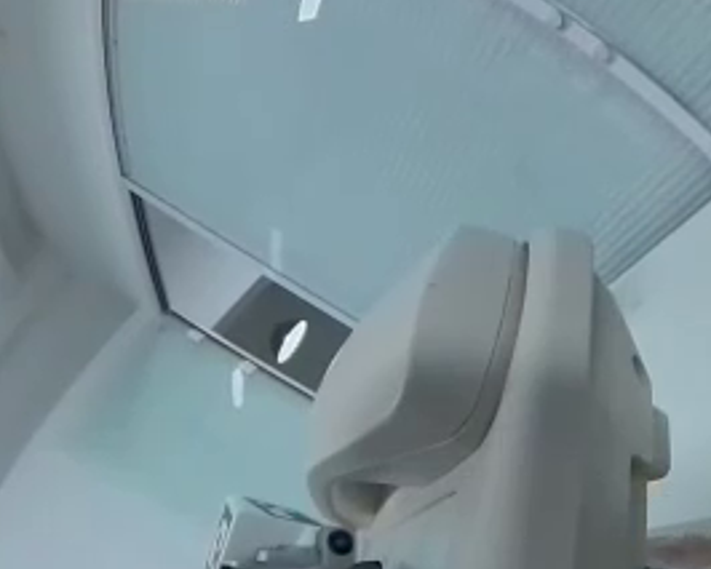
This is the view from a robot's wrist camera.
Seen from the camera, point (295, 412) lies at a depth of two hundred seven centimetres.
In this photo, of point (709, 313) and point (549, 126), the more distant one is point (549, 126).
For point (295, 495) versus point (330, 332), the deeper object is point (330, 332).
